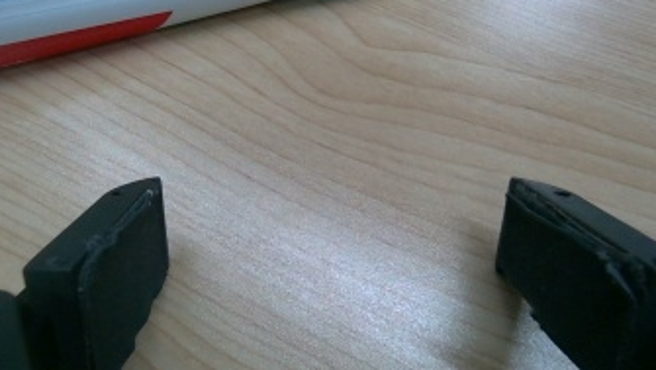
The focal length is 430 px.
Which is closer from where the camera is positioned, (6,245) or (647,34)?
(6,245)

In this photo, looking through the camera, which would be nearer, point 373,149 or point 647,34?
point 373,149

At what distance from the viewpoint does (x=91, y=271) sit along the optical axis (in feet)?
0.193

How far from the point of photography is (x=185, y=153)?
4.58 inches

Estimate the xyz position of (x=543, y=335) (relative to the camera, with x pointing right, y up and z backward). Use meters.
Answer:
(0.049, -0.034, -0.101)

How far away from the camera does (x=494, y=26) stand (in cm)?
14.6

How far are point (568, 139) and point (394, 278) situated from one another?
67 mm

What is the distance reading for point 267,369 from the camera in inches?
3.66

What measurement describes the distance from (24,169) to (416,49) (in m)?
0.122

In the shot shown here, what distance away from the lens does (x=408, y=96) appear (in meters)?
0.130

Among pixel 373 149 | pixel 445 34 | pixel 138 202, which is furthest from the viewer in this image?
pixel 445 34

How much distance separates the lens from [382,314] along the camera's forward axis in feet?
0.329

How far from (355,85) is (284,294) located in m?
0.067

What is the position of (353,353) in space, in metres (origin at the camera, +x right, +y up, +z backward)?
(0.005, -0.037, -0.096)

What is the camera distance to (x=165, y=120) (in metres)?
0.121

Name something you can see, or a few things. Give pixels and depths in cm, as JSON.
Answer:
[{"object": "tube", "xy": [77, 2], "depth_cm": 11.3}]

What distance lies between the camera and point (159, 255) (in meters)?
0.087

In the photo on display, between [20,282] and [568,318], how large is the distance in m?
0.115
